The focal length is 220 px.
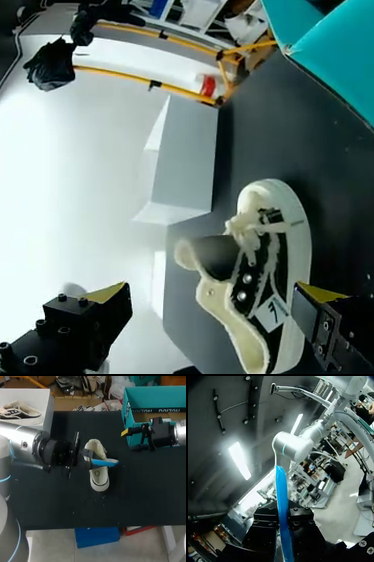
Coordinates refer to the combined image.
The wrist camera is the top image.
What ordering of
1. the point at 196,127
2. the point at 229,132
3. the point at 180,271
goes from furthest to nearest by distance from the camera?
the point at 180,271
the point at 196,127
the point at 229,132

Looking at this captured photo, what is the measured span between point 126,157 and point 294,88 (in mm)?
1509

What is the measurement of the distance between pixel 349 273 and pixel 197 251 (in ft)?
0.516

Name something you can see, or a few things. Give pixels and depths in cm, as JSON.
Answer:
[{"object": "white shoe", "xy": [263, 276], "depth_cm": 20.5}, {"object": "white box", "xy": [183, 161], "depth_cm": 51.0}]

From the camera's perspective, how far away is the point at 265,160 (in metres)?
0.345

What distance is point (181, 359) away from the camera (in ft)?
4.758

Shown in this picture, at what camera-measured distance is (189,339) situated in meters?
0.477

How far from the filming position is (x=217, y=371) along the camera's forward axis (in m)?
0.326

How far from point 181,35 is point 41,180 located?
1.841 metres

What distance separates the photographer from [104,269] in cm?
144.1

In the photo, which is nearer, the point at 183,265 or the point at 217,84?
the point at 183,265

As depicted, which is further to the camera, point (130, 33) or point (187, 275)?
point (130, 33)

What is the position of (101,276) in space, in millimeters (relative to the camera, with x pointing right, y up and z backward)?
(-632, -622, -1421)

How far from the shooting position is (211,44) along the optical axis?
198.4 cm

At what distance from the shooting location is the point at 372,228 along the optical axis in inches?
5.89

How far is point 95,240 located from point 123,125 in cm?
92.1

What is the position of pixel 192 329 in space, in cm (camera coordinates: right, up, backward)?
(0.5, -35.6, -47.3)

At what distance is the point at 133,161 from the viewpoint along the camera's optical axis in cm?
167.8
